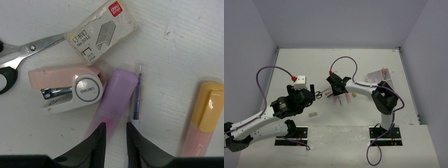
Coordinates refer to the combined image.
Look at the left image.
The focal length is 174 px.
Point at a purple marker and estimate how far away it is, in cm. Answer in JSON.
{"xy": [116, 92], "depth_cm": 15.0}
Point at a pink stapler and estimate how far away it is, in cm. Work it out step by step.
Location: (68, 90)
Opposite edges: (41, 92), (105, 78)
Apparent span = √((105 − 41)² + (92 − 78)²) = 66 px
Real span ≈ 5.7 cm
Distance from the camera = focal length × real span ÷ apparent span = 174 × 5.7 ÷ 66 = 15.0 cm
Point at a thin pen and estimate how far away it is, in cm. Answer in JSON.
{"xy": [136, 94], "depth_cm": 16.4}
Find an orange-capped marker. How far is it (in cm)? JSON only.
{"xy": [204, 116], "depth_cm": 15.6}
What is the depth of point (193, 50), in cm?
15.1
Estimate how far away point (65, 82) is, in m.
0.14
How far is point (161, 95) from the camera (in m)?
0.17
